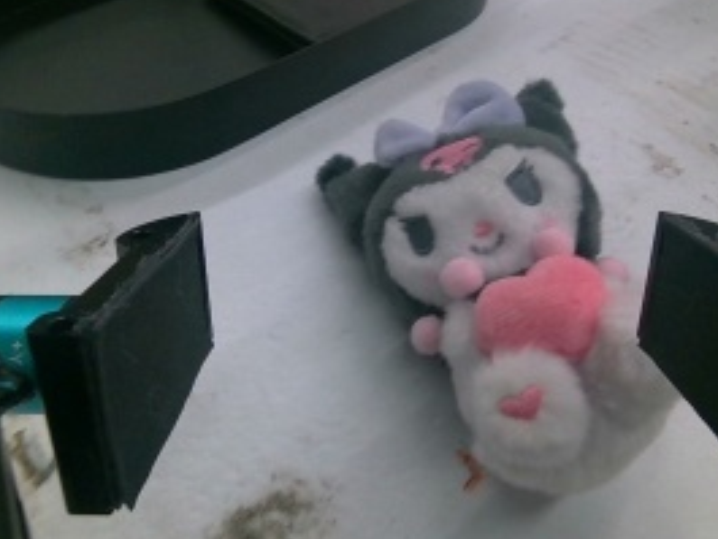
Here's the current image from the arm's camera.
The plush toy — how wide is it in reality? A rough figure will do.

Approx. 56 millimetres.

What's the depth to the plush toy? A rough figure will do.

Approx. 149 millimetres.

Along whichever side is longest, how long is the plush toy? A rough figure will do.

Approx. 102 millimetres.

